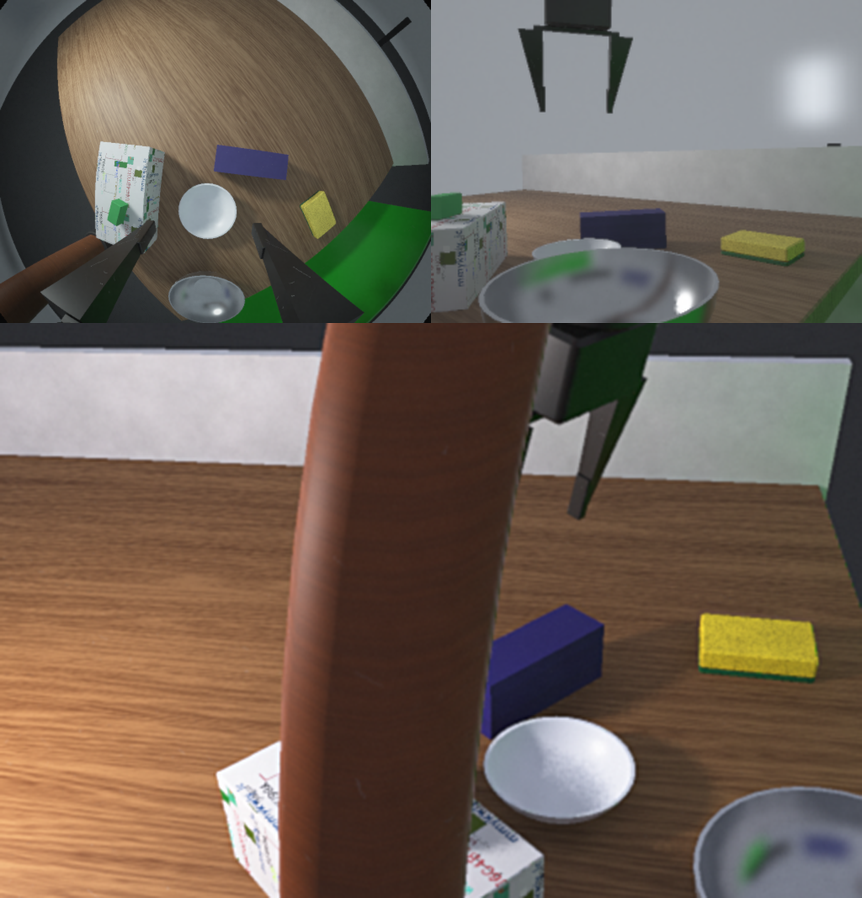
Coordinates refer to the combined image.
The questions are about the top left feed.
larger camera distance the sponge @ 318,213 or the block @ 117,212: the sponge
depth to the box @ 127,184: 265mm
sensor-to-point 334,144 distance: 346mm
